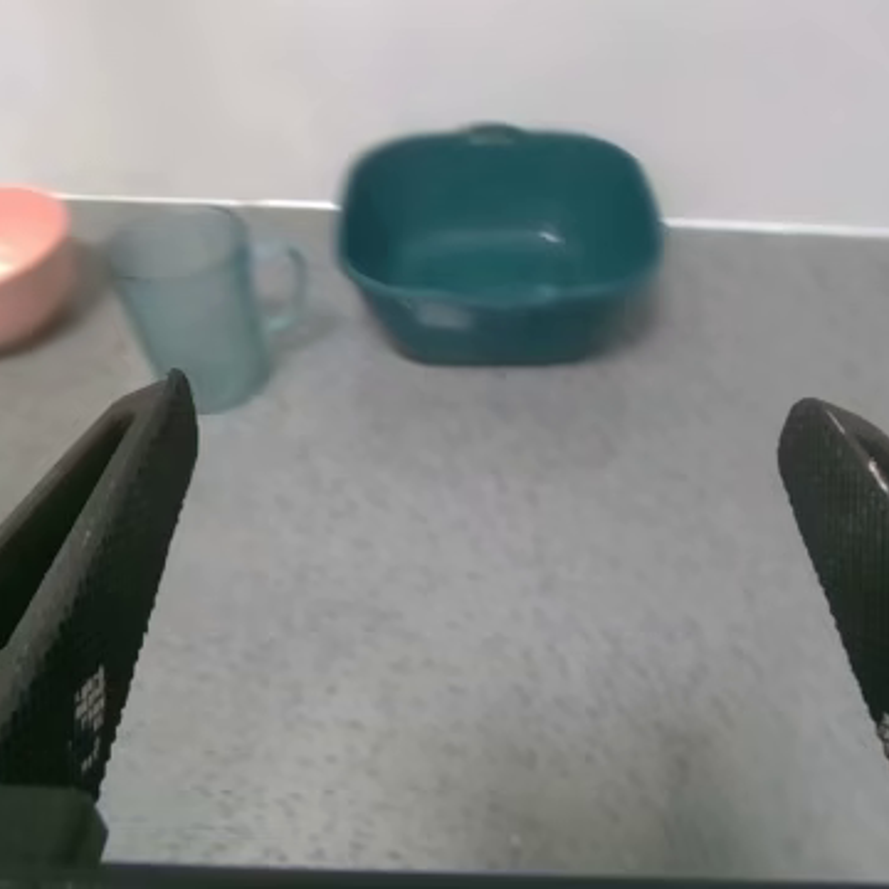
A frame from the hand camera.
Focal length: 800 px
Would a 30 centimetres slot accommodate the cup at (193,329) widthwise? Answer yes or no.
yes
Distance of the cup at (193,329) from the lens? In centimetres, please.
47.1 centimetres
